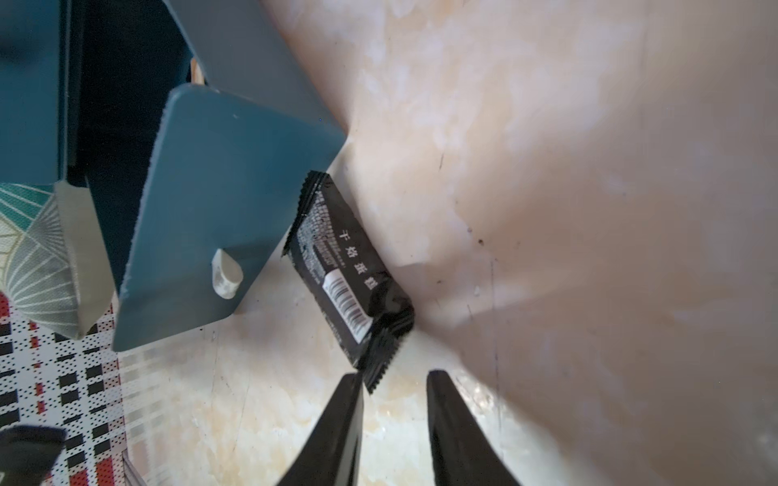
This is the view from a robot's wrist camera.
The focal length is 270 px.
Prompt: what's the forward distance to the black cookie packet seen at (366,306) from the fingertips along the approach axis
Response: About 24 millimetres.

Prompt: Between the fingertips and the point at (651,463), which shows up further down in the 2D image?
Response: In the 2D image, the point at (651,463) appears further down.

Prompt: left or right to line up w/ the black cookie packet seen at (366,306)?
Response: That's left.

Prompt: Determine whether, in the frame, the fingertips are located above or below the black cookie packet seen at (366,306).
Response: In the frame, the fingertips are below the black cookie packet seen at (366,306).

